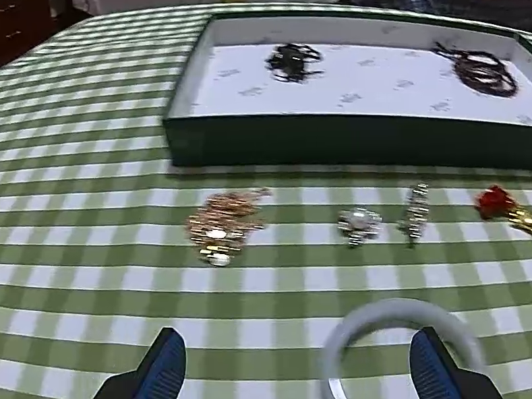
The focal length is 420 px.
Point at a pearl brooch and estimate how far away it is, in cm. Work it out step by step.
Pixel: (357, 225)
Edges: (339, 231), (381, 221)
Apparent size = √((381 - 339)² + (231 - 221)²) = 43 px
Physical size ≈ 2.3 cm
Distance = focal length × physical size / apparent size = 420 × 2.3 / 43 = 22.5 cm
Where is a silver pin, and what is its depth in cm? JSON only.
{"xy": [414, 211], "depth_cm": 22.2}
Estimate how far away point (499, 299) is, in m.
0.184
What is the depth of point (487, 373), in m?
0.158
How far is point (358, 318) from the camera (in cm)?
16.9
